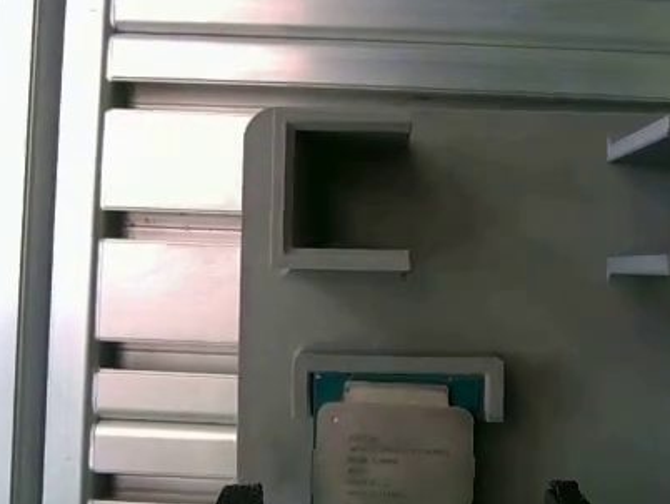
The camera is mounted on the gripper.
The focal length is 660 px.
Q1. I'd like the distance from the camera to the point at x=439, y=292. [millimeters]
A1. 193

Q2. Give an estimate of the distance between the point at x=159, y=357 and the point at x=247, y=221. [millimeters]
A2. 51

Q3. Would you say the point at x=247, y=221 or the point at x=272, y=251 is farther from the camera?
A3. point at x=247, y=221

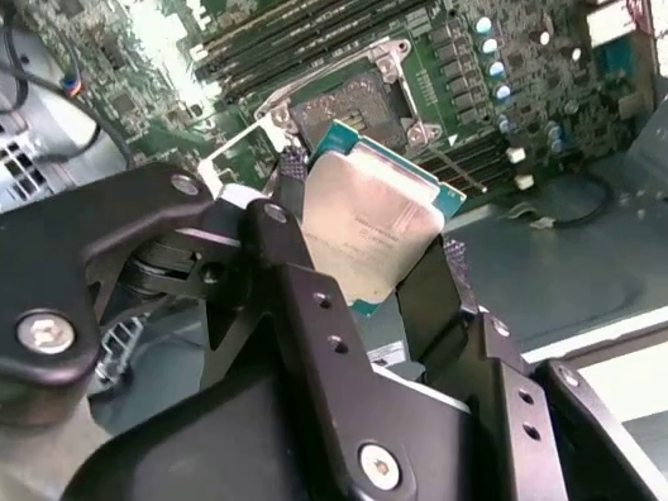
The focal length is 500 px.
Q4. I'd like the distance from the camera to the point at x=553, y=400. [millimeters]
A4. 107

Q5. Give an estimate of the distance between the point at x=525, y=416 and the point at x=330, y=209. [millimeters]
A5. 76

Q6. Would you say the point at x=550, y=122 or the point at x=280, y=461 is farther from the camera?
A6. point at x=550, y=122

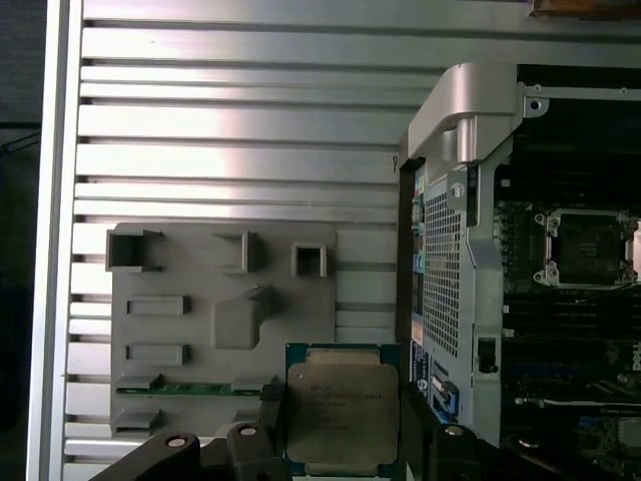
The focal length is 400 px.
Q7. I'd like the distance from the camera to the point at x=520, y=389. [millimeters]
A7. 323

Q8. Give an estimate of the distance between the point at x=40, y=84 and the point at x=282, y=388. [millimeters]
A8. 1531

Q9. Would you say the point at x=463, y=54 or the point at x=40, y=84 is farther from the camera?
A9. point at x=40, y=84

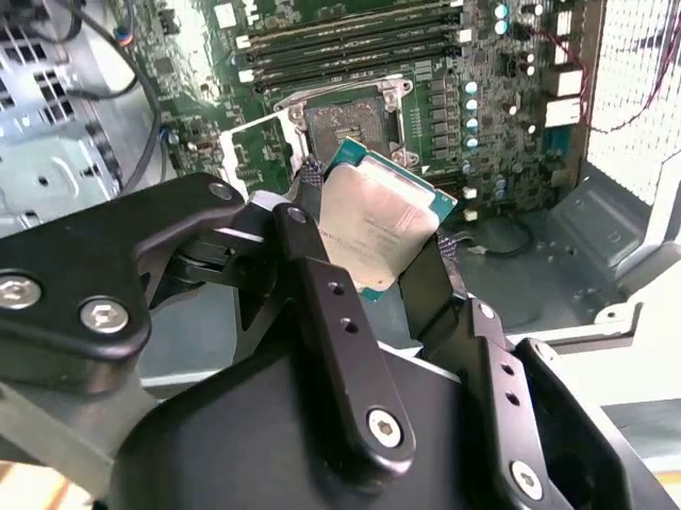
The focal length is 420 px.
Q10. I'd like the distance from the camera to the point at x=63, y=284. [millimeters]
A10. 63

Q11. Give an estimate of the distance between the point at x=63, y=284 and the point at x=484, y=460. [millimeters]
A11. 73

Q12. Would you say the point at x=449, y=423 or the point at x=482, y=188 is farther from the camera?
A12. point at x=482, y=188

